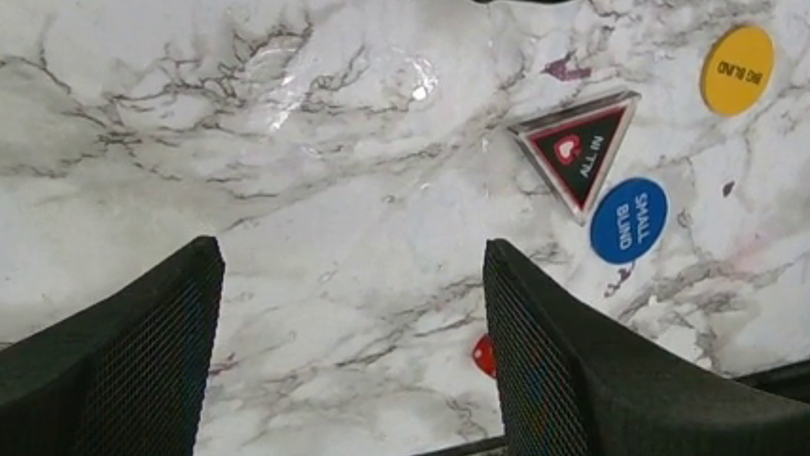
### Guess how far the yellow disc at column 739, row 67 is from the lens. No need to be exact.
38 cm.

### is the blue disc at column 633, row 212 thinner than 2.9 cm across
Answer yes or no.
No.

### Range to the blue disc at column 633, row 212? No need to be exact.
39 cm.

